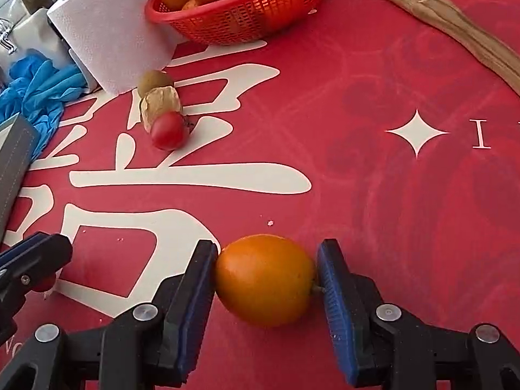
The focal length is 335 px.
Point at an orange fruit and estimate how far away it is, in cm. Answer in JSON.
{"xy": [264, 281], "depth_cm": 9.6}
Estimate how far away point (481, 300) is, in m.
0.096
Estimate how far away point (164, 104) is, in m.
0.199
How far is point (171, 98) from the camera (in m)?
0.202
